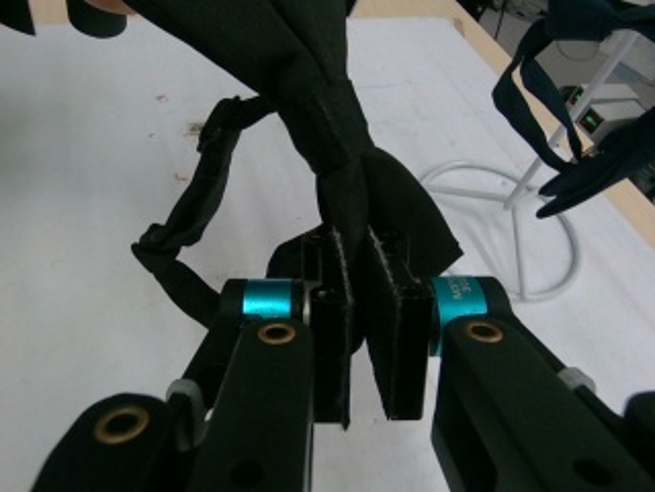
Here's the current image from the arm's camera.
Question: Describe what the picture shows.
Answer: A black two-jawed gripper is at a knotted piece of black fabric above a white-covered table, with a white wire stand and more dark fabric in the background.

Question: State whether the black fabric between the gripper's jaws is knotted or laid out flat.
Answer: Knotted

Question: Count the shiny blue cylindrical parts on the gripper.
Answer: There are two shiny blue cylindrical parts on the gripper.

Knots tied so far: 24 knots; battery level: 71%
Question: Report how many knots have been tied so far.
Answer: So far, 24 knots have been tied.

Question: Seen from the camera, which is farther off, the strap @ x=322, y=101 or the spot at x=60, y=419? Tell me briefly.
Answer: The spot at x=60, y=419 sits farther back.

